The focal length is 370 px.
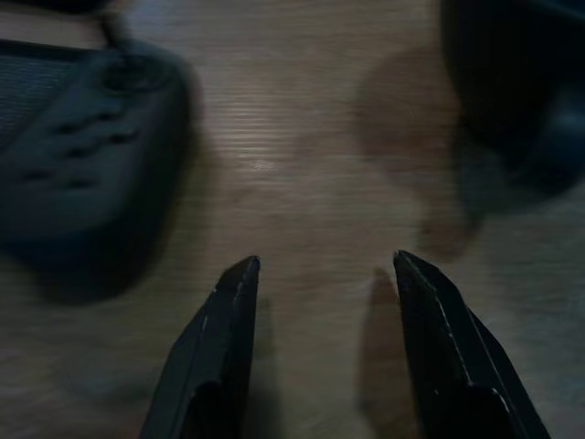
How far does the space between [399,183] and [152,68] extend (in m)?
0.097

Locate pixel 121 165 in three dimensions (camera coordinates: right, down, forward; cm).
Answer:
(-5.0, -1.5, 10.6)

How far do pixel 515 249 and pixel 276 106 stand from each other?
0.106 m

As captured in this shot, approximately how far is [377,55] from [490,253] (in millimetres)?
108

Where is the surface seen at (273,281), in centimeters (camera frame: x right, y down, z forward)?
(-0.8, 2.0, 11.7)

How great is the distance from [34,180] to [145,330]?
0.052 m

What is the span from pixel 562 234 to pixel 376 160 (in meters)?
0.066

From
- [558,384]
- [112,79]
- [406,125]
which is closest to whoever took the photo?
[558,384]

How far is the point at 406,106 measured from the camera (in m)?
0.160

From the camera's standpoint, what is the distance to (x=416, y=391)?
90 mm

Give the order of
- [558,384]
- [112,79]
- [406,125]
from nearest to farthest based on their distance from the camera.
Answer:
[558,384] → [112,79] → [406,125]

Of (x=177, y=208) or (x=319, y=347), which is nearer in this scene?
(x=319, y=347)

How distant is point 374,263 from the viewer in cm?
12.0

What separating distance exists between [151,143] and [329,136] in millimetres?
69

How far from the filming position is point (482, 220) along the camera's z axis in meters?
0.128

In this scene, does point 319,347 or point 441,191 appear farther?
point 441,191

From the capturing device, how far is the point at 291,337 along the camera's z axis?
4.21 inches

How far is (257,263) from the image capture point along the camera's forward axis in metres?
0.095

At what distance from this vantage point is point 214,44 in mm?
185

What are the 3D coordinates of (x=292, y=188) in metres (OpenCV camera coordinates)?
(-0.002, -0.011, 0.136)

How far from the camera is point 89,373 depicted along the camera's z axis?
0.100 meters

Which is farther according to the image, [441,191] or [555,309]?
[441,191]

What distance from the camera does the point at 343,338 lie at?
10.7 centimetres
